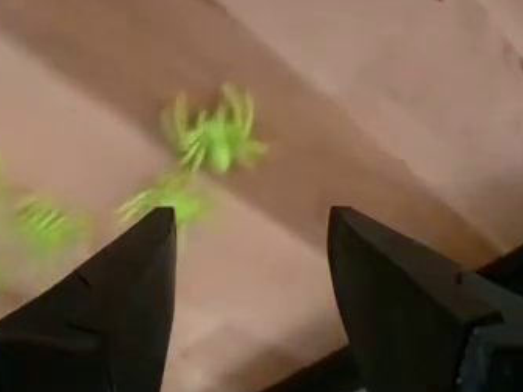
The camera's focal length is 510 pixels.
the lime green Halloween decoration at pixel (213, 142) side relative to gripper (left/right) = left
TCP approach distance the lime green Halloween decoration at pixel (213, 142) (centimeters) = 4.4
